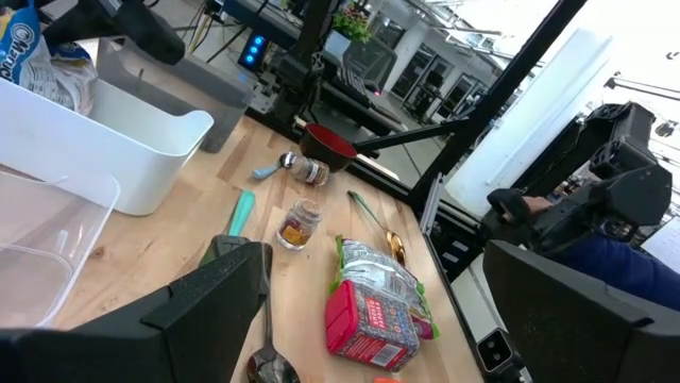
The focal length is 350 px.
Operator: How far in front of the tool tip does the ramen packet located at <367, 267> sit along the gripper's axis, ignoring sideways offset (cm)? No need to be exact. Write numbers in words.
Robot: Twenty-six centimetres.
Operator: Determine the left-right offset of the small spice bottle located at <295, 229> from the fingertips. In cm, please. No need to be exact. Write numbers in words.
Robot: Seven centimetres to the left.
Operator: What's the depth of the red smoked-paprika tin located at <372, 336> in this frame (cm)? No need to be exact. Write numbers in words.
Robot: Thirty-two centimetres.
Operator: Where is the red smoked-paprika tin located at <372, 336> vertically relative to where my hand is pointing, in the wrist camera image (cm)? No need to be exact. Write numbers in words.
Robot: Eighteen centimetres down.
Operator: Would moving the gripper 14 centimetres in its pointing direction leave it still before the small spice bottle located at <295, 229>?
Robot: Yes.
